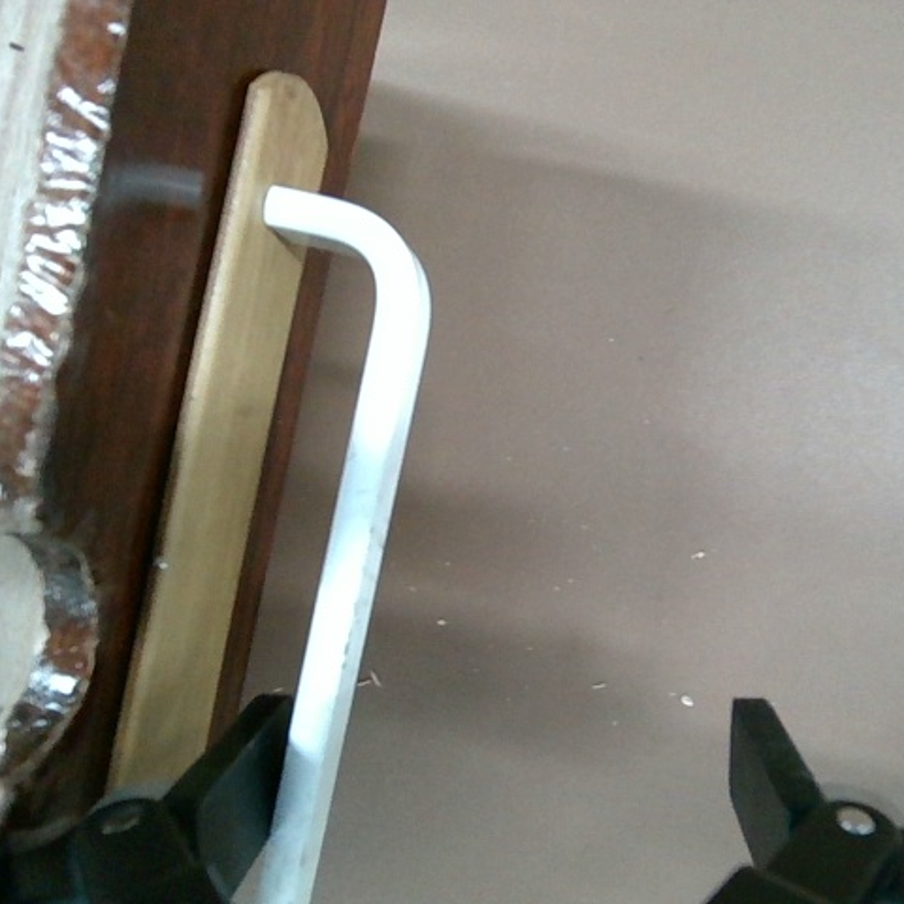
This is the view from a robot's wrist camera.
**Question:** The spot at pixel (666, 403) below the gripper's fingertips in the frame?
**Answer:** no

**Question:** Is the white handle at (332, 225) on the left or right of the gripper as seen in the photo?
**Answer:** left

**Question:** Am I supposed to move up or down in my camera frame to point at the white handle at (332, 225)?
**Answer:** up

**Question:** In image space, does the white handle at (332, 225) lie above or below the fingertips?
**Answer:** above

